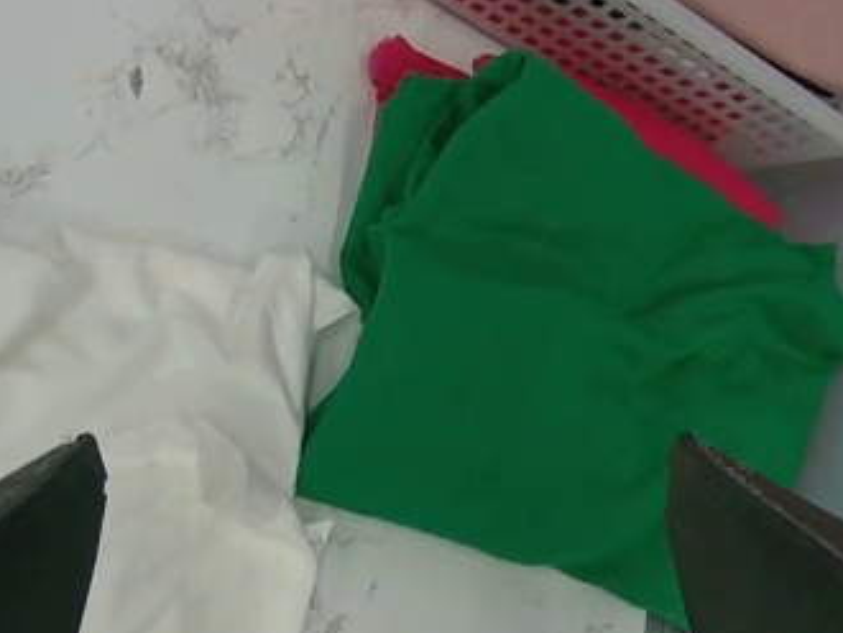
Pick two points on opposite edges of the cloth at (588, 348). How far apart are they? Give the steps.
Physical size ≈ 17.7 cm
Edges: (516, 559), (654, 156)
Size in the image = √((654 - 516)² + (559 - 156)²) = 426 px
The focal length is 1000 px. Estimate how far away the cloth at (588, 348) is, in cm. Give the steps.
Distance = focal length · physical size / size in the image = 1000 · 17.7 / 426 = 41.5 cm
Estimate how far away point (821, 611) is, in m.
0.095
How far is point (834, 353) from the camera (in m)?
0.461
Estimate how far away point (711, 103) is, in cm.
46.5
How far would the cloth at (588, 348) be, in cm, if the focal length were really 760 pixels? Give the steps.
Distance = focal length · physical size / size in the image = 760 · 17.7 / 426 = 31.6 cm
